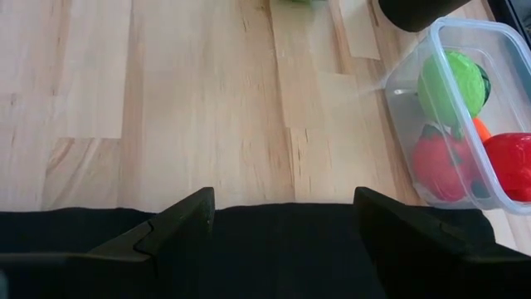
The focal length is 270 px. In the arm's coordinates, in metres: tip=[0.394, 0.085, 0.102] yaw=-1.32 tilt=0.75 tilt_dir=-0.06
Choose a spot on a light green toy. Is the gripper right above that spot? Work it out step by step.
Light green toy: pixel (432, 90)
Where the gripper would land: (240, 221)
Error right in the image ≈ 0.154 m
Error up in the image ≈ 0.108 m
Image right, in the arm's axes = (cos(yaw), sin(yaw)) = (cos(-1.32), sin(-1.32)) = (0.248, -0.969)
Image up, in the arm's axes = (-sin(yaw), cos(yaw)) = (0.969, 0.248)
Move = error right × image right + error up × image up = 0.154 × (0.248, -0.969) + 0.108 × (0.969, 0.248) = (0.143, -0.122) m
Goal = tip + move = (0.394, 0.085) + (0.143, -0.122) = (0.537, -0.037) m
Distance to move = √(0.143² + (-0.122)²) = 0.188 m
Lined up (within 0.02 m)? 0.188 ≥ 0.02, so no
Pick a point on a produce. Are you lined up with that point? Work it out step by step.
Produce: pixel (437, 163)
Where the gripper would land: (240, 221)
Error right in the image ≈ 0.169 m
Error up in the image ≈ 0.051 m
Image right, in the arm's axes = (cos(yaw), sin(yaw)) = (cos(-1.32), sin(-1.32)) = (0.248, -0.969)
Image up, in the arm's axes = (-sin(yaw), cos(yaw)) = (0.969, 0.248)
Move = error right × image right + error up × image up = 0.169 × (0.248, -0.969) + 0.051 × (0.969, 0.248) = (0.091, -0.151) m
Goal = tip + move = (0.394, 0.085) + (0.091, -0.151) = (0.485, -0.066) m
Distance to move = √(0.091² + (-0.151)²) = 0.176 m
Lined up (within 0.02 m)? 0.176 ≥ 0.02, so no
